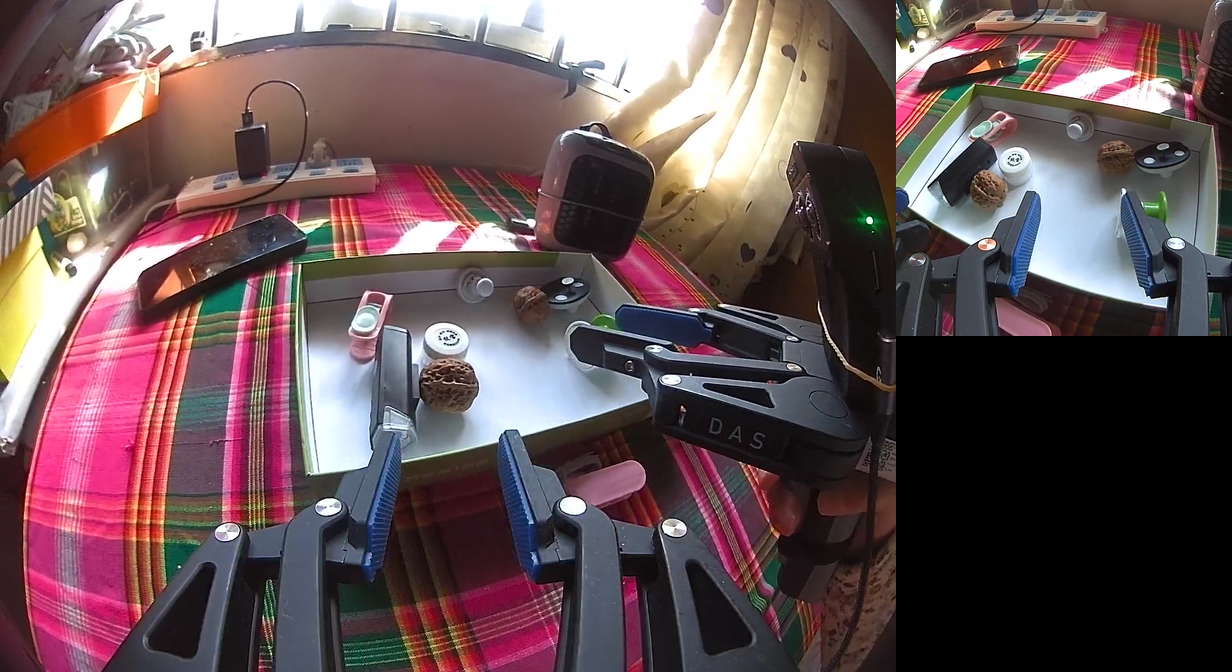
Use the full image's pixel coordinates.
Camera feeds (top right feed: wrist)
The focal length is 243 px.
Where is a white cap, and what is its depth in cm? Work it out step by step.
Position in the image: (1016, 165)
Edge pixels: (1008, 148), (1024, 184)
Apparent span = sqrt((1024 - 1008)^2 + (184 - 148)^2) = 39 px
Actual span: about 3.2 cm
Depth = focal length * actual span / apparent span = 243 * 3.2 / 39 = 19.9 cm
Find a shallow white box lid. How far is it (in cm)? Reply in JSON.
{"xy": [1206, 188], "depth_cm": 16.4}
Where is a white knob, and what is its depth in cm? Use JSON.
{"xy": [1079, 128], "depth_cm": 20.0}
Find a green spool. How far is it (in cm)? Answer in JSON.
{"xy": [1155, 206], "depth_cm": 14.9}
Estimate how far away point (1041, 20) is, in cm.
39.2
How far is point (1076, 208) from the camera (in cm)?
18.0
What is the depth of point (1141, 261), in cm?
7.8
